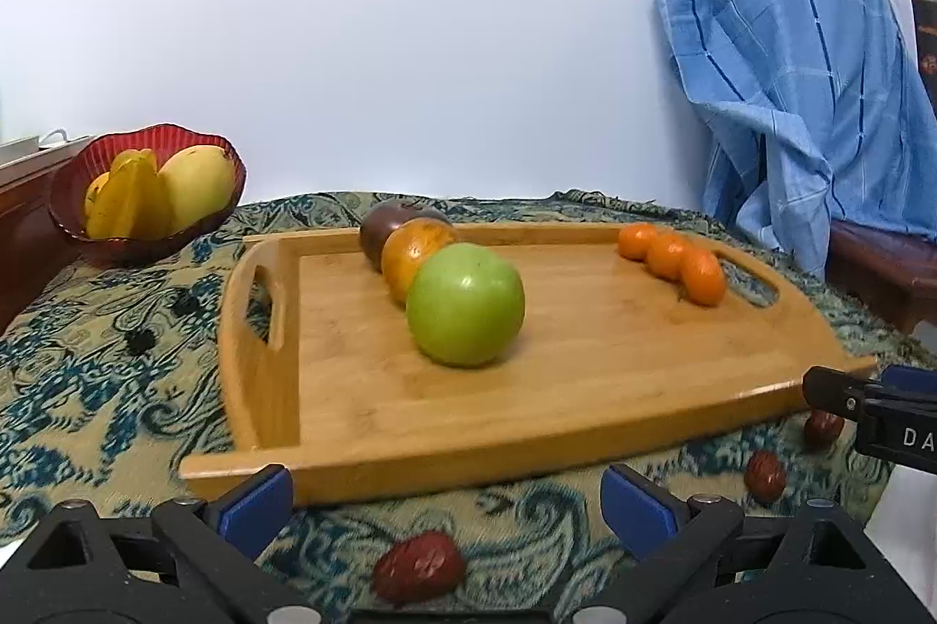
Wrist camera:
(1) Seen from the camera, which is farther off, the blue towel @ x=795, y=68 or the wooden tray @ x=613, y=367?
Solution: The blue towel.
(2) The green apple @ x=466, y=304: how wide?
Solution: Approx. 5.6 cm.
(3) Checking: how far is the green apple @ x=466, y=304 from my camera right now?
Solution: Approx. 23.8 cm.
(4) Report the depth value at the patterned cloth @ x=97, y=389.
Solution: Approx. 24.5 cm.
